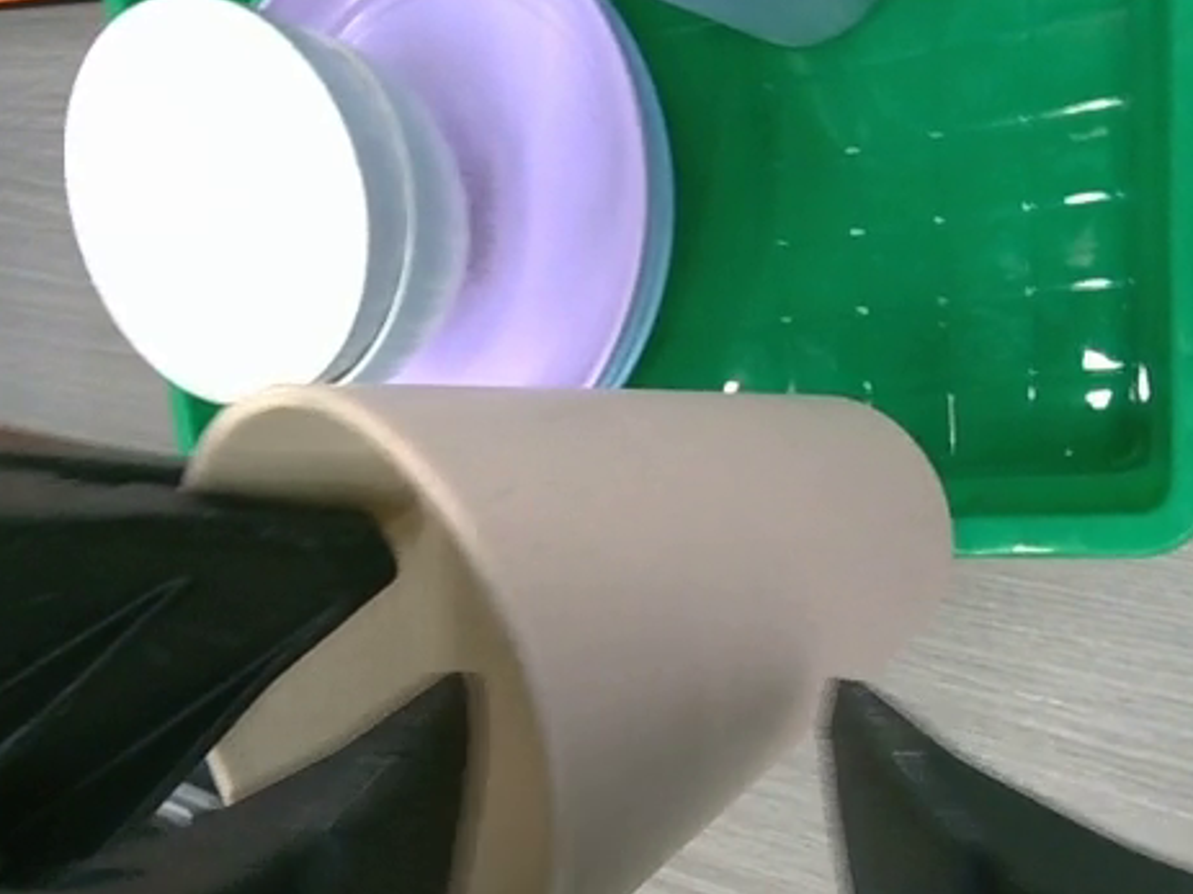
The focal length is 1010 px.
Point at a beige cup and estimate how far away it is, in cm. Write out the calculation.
Pixel: (635, 552)
Edge pixels: (356, 388), (730, 799)
Span in the image = sqrt((730 - 356)^2 + (799 - 388)^2) = 556 px
Actual span: about 7.6 cm
Depth = focal length * actual span / span in the image = 1010 * 7.6 / 556 = 13.8 cm
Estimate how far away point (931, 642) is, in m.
0.346
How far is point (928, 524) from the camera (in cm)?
19.9
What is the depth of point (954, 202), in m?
0.314
